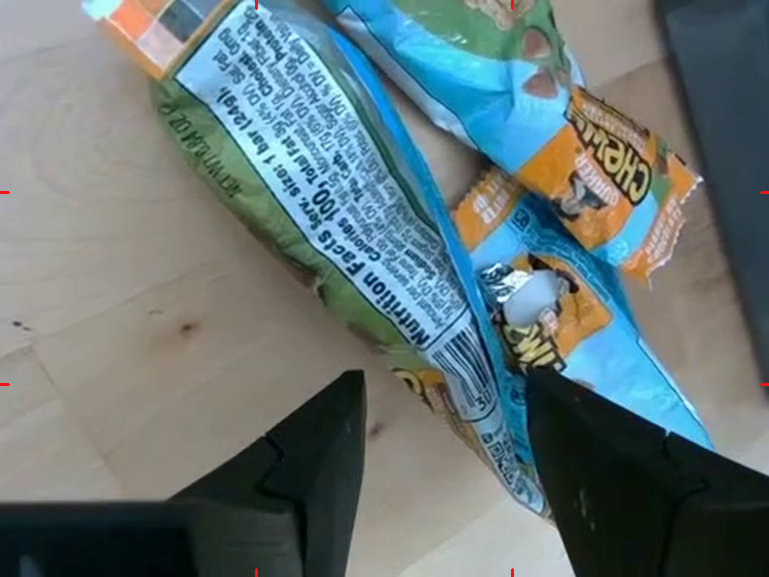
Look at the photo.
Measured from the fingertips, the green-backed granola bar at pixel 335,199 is 44 millimetres away.
